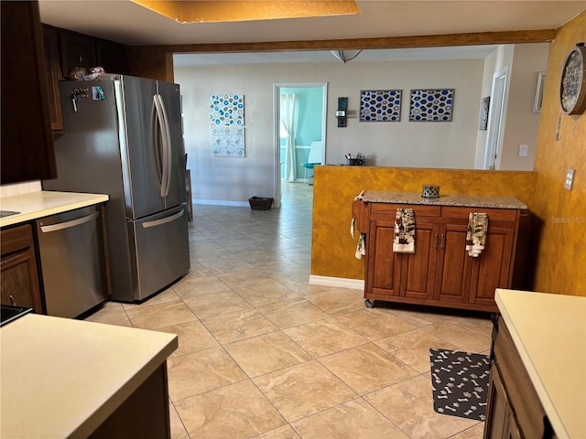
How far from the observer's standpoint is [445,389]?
2.33m

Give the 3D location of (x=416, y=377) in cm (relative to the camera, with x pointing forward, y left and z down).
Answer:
(244, -72, 92)

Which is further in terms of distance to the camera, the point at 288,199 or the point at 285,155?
the point at 285,155

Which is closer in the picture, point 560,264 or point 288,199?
point 560,264

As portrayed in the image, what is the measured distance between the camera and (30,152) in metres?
0.71

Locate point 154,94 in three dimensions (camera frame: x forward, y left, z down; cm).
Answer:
(325, 108, -97)

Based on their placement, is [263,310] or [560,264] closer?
[560,264]

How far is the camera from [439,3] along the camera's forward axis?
8.02 feet

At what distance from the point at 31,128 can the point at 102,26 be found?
2.86 metres

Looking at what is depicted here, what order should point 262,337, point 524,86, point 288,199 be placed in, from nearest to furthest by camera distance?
point 262,337, point 524,86, point 288,199

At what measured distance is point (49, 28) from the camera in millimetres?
2990

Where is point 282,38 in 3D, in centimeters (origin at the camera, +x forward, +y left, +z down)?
(344, 9, -149)

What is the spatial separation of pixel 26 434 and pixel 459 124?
647 cm

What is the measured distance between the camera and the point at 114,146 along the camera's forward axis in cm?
306

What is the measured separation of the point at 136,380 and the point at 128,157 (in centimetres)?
244

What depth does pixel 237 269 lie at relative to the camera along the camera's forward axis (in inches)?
167

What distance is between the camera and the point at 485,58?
19.5 ft

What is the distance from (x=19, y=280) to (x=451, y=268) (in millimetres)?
2856

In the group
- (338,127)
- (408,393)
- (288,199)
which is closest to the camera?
(408,393)

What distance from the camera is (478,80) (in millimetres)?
6055

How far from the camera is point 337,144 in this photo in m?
6.70

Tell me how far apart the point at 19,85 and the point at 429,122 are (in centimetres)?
628

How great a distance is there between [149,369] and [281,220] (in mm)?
5413
